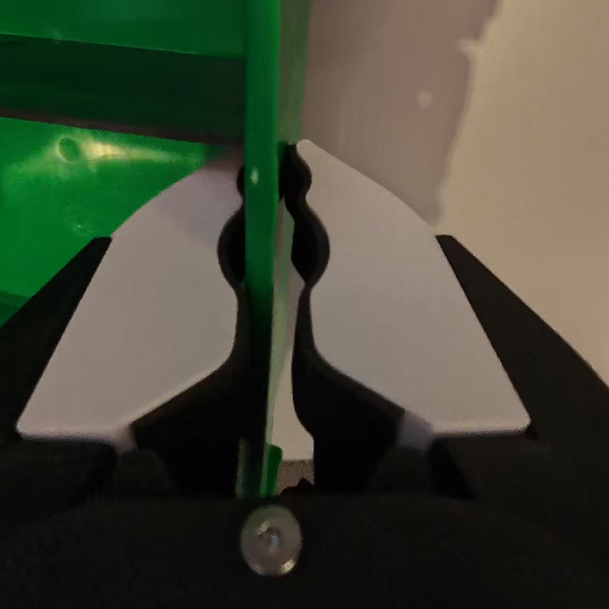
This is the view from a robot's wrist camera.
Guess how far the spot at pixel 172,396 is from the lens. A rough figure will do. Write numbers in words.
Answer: Seven centimetres.
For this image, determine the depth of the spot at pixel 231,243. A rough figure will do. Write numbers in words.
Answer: Ten centimetres.
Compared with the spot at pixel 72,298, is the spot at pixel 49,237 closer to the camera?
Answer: No.
